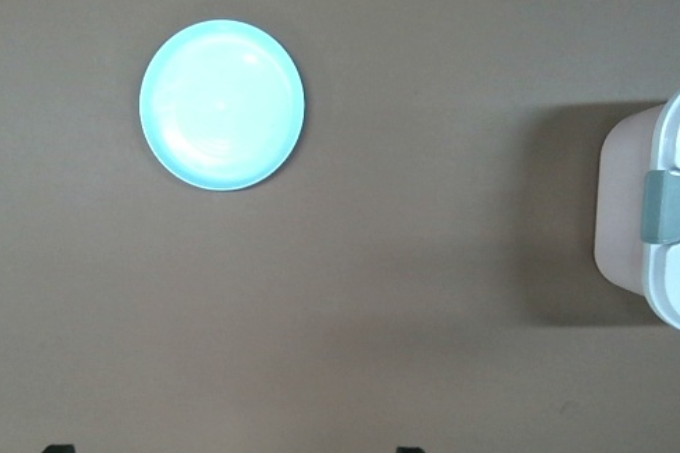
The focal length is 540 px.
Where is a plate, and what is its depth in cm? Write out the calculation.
Location: (223, 96)
Opposite edges: (222, 20), (222, 190)
Size in the image = 190 - 20 = 170 px
Real size ≈ 18.6 cm
Distance from the camera = focal length × real size / size in the image = 540 × 18.6 / 170 = 59.1 cm
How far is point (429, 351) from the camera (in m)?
0.656
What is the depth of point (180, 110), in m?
0.615
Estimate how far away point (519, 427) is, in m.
0.667
